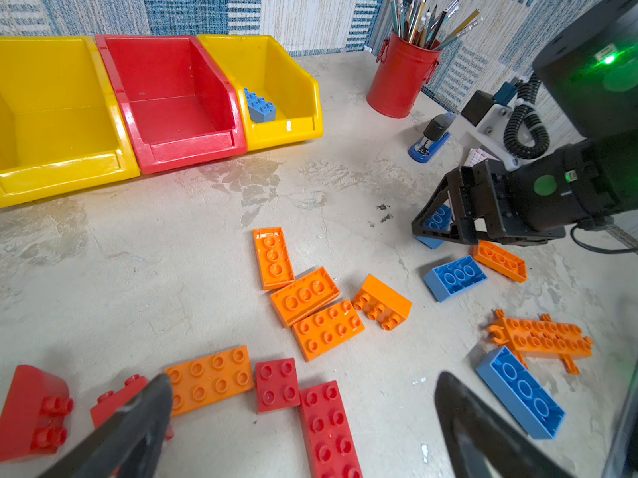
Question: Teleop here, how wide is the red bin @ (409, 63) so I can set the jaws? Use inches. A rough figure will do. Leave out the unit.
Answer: 3

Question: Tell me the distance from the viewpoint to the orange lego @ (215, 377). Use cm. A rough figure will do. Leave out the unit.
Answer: 21

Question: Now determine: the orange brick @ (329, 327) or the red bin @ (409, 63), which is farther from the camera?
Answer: red bin

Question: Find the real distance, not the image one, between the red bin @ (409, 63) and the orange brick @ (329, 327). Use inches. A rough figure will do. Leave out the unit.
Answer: 17

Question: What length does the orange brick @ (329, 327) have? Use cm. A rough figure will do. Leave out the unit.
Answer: 6

